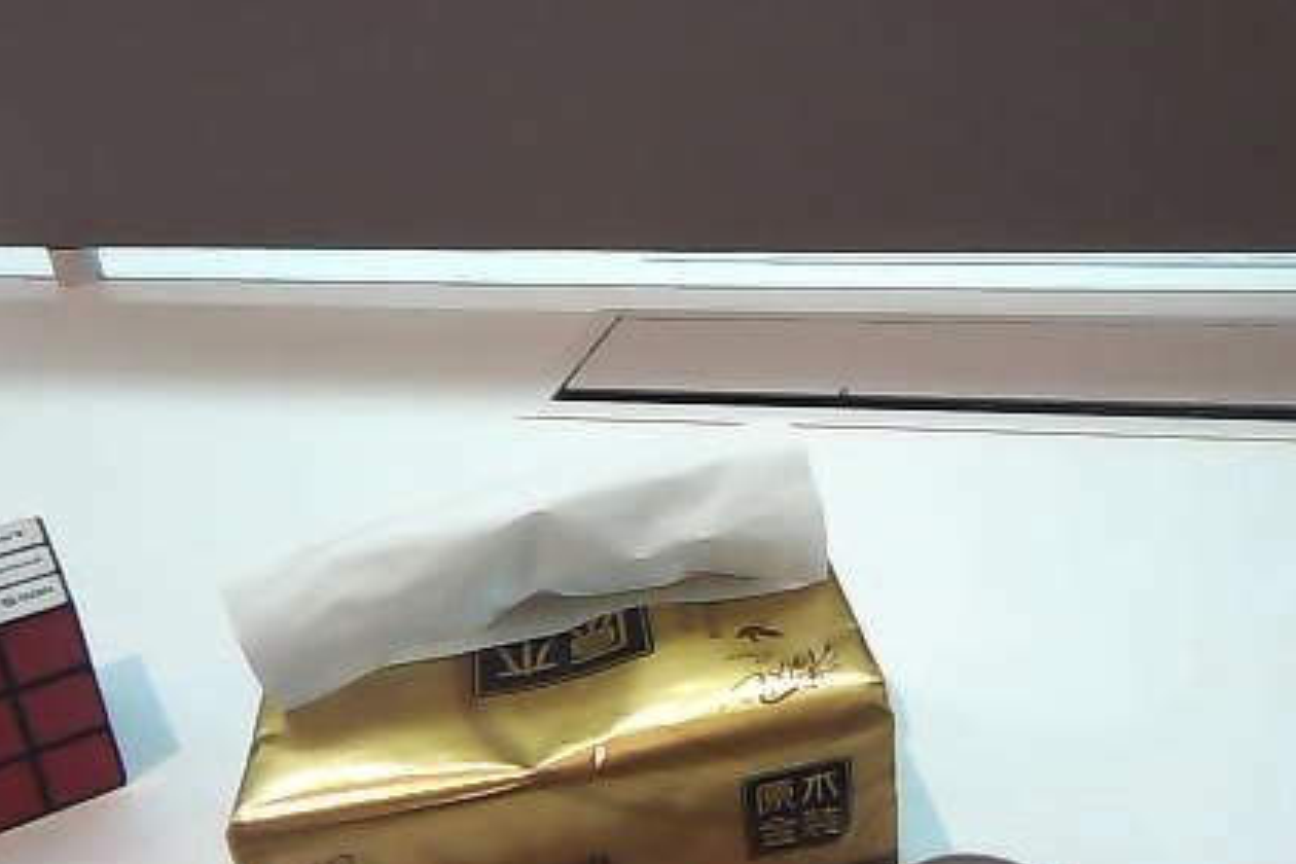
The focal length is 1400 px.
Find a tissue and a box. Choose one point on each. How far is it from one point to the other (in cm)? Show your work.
Tissue: pixel (538, 553), depth: about 30.6 cm
Box: pixel (569, 794), depth: about 28.4 cm
Gap across the image: about 4.7 cm
Depth gap = 30.6 - 28.4 = 2.2 cm
Straight-line distance = sqrt(gap across the image^2 + depth gap^2) = sqrt(4.7^2 + 2.2^2) = 5.2 cm
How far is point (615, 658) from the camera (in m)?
0.308
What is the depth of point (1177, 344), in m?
0.596
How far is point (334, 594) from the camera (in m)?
0.295
